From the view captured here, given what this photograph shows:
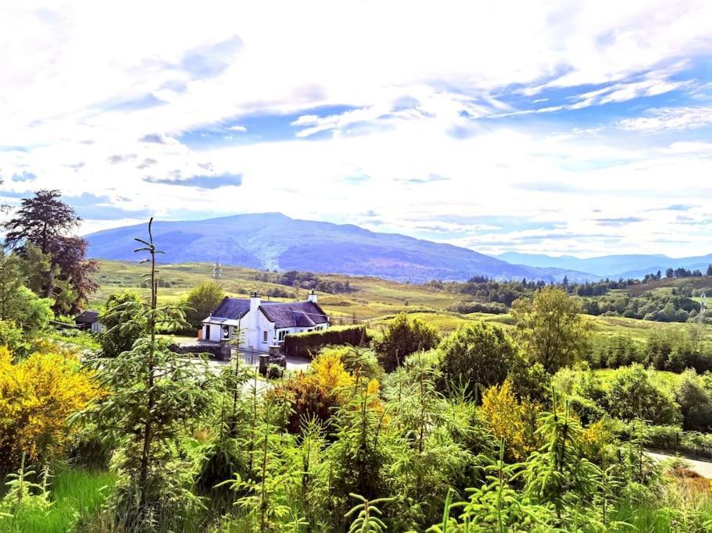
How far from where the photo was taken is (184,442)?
23.4 ft

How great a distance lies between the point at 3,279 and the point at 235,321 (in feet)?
98.0

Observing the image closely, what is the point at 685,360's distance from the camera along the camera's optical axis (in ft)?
134

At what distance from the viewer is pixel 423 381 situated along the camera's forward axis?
5.75 m

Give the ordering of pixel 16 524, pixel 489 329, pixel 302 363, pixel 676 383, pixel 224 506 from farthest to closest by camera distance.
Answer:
pixel 302 363
pixel 676 383
pixel 489 329
pixel 224 506
pixel 16 524

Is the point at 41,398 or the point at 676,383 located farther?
the point at 676,383

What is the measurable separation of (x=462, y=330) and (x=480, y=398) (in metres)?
3.13

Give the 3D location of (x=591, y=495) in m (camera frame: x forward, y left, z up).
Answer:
(5.87, -2.81, -2.74)

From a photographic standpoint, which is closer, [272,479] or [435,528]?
[435,528]

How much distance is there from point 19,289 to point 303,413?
16097 millimetres

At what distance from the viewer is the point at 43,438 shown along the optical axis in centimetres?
759

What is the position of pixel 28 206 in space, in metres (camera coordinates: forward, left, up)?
(41.72, 27.82, 5.11)

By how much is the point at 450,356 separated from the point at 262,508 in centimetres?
1740

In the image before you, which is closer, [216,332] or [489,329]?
[489,329]

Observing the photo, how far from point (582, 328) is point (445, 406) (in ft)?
114

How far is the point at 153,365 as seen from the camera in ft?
17.7

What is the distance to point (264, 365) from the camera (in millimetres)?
28109

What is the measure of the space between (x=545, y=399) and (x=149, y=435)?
14787 mm

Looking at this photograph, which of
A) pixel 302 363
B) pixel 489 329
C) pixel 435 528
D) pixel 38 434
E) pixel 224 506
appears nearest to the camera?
pixel 435 528

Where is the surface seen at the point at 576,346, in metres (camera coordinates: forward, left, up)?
(36.38, -16.33, -5.91)

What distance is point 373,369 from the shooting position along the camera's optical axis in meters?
21.2

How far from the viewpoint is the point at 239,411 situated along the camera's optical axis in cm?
717

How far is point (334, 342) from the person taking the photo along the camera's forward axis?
42969mm
